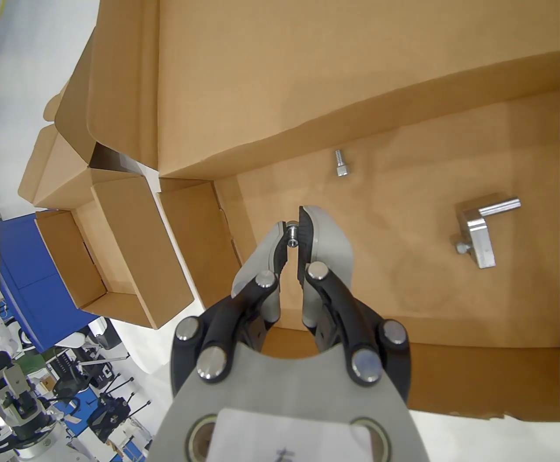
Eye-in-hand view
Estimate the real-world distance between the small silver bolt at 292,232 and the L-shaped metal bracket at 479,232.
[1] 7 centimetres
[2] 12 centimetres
2
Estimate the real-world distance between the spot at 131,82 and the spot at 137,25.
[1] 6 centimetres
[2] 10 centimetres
1
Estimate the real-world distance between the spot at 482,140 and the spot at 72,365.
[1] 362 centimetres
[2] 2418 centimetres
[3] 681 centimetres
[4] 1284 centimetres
1
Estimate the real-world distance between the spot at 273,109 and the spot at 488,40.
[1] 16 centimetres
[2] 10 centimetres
2
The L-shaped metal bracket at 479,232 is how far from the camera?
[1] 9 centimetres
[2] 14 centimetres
2
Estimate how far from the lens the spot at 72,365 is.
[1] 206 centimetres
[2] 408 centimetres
1
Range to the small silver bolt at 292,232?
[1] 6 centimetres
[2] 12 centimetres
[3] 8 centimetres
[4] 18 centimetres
2
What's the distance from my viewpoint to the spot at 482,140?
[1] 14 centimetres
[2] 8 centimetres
1
